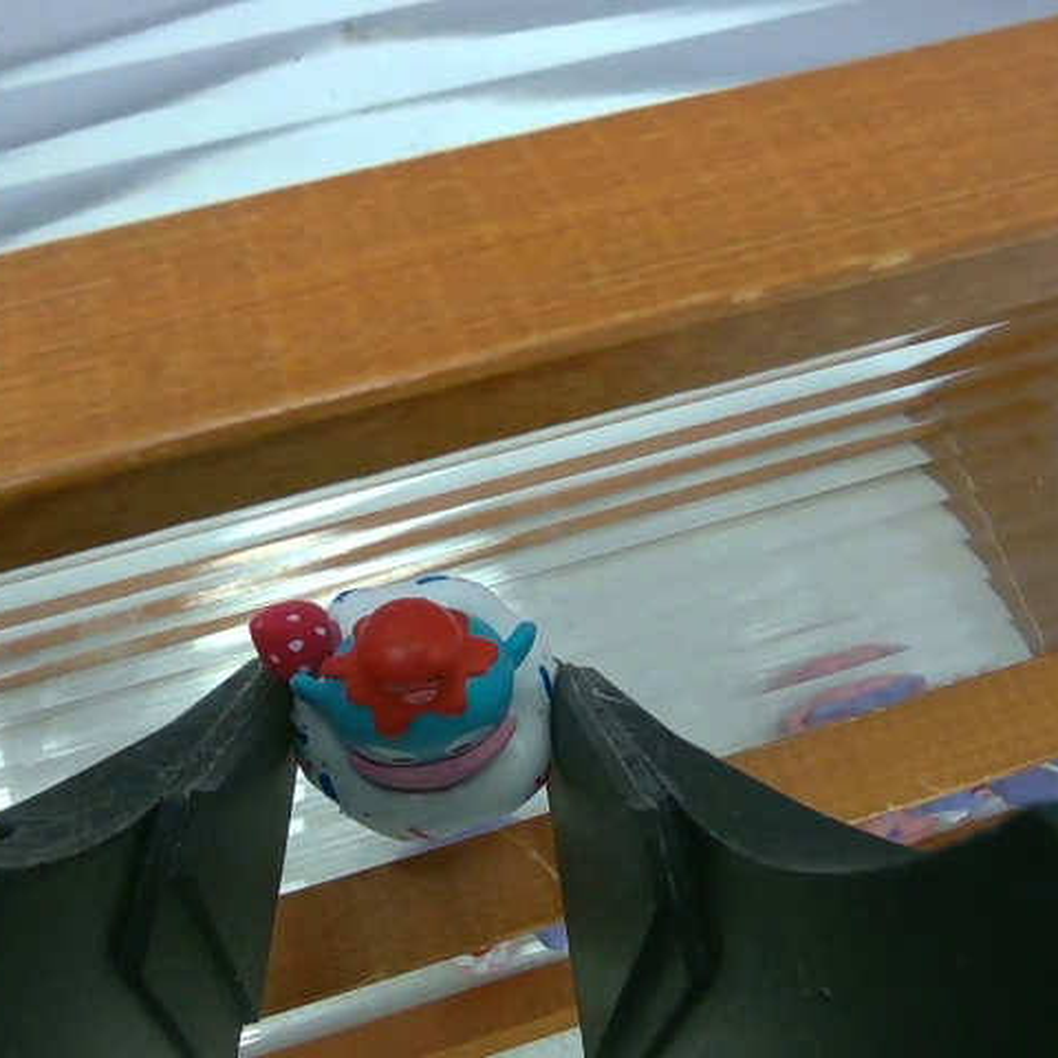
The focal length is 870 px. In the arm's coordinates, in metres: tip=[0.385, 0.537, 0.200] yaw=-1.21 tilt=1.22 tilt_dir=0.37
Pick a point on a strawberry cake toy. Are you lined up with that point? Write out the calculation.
Strawberry cake toy: pixel (419, 682)
Spot straight below the gripper: (406, 635)
Error right in the image ≈ 0.002 m
Error up in the image ≈ -0.014 m
Image right, in the arm's axes = (cos(yaw), sin(yaw)) = (cos(-1.21), sin(-1.21)) = (0.353, -0.936)
Image up, in the arm's axes = (-sin(yaw), cos(yaw)) = (0.936, 0.353)
Move = error right × image right + error up × image up = 0.002 × (0.353, -0.936) + (-0.014) × (0.936, 0.353) = (-0.012, -0.007) m
Goal = tip + move = (0.385, 0.537) + (-0.012, -0.007) = (0.373, 0.530) m
Length of the move = √((-0.012)² + (-0.007)²) = 0.014 m
Lined up (within 0.02 m)? 0.014 < 0.02, so yes
